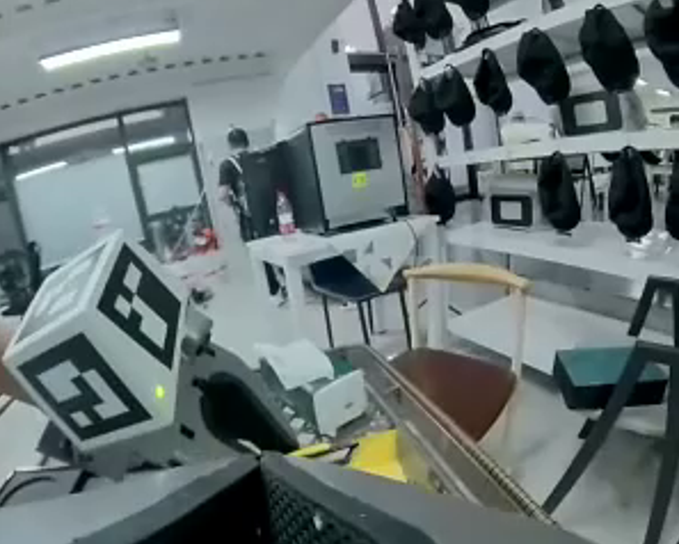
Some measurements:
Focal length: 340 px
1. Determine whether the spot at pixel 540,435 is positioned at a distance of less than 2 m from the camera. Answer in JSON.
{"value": true}
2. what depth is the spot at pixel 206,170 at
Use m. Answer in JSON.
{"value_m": 4.17}
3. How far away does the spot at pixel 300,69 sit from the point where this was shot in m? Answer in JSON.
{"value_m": 4.49}
